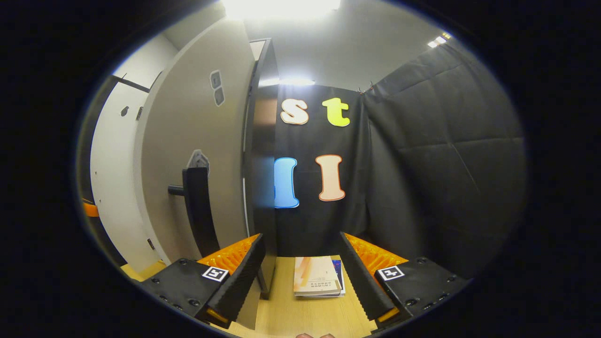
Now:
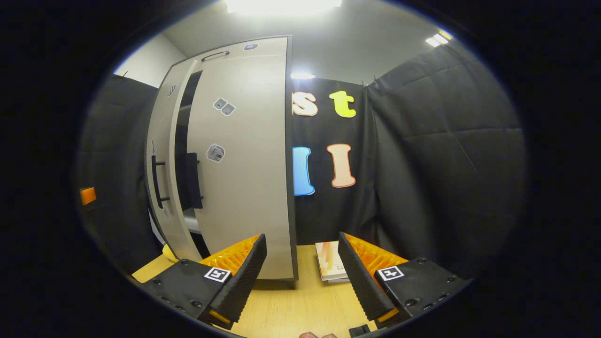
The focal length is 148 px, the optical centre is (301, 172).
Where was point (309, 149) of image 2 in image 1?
[295, 160]
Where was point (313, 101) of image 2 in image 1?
[304, 109]
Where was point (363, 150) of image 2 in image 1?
[356, 162]
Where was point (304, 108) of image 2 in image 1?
[294, 116]
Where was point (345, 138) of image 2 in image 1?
[337, 149]
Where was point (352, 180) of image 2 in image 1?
[341, 193]
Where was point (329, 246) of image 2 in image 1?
[308, 262]
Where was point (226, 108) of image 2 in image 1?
moved
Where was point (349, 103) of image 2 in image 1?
[343, 111]
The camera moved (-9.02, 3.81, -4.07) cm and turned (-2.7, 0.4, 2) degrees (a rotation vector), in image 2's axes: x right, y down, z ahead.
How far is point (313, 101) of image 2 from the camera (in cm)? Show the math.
Same point in image 1: (304, 109)
Lens distortion: too large to triangulate
Depth ≈ 95.1 cm
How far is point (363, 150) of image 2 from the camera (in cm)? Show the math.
Same point in image 1: (356, 162)
Lens distortion: small
Without the rotation = (356, 162) rotated by (2.7, -0.4, -2) degrees = (355, 153)
Shift in x = 355 − 363 = -8 px, too small to triangulate
Depth ≈ 100.5 cm
